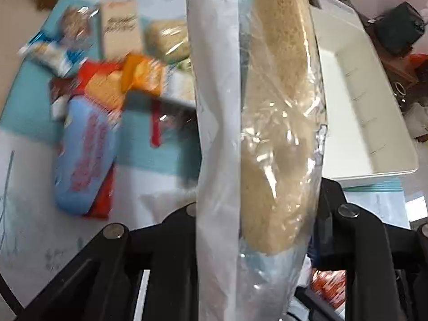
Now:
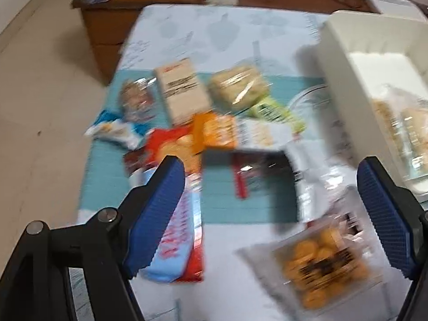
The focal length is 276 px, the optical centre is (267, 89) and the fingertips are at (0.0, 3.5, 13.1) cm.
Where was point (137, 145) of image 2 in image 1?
[67, 72]
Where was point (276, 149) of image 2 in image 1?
[196, 106]
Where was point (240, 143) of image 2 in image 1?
[165, 91]
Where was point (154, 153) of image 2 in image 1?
[83, 83]
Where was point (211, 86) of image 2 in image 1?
[148, 32]
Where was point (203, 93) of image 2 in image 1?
[139, 37]
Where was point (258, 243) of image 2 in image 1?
[164, 193]
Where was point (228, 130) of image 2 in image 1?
[157, 77]
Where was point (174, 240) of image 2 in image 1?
[87, 174]
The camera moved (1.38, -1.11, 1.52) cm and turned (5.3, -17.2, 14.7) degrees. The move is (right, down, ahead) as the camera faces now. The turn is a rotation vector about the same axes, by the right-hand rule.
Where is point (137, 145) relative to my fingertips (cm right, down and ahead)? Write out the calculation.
Same point in image 1: (67, 72)
Lens distortion: too large to triangulate
Estimated depth ≈ 30.7 cm
Right of the camera ≈ -16.0 cm
Down from the camera ≈ 6.9 cm
From the fingertips = (right, down, depth) − fingertips = (-16.0, 6.9, 30.7) − (0.0, 3.5, 13.1) = (-16.0, 3.4, 17.6) cm
Between the fingers? no
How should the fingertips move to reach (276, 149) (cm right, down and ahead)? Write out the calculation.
Same point in image 1: (196, 106)
Lens distortion: too large to triangulate
Estimated depth ≈ 30.2 cm
Right of the camera = (x − centre x) × depth / focal length = (276 − 267) × 30.2 / 276 = 1.0 cm
Down from the camera = (y − centre y) × depth / focal length = (149 − 89) × 30.2 / 276 = 6.6 cm
From the fingertips = (right, down, depth) − fingertips = (1.0, 6.6, 30.2) − (0.0, 3.5, 13.1) = (1.0, 3.1, 17.1) cm
Between the fingers? no
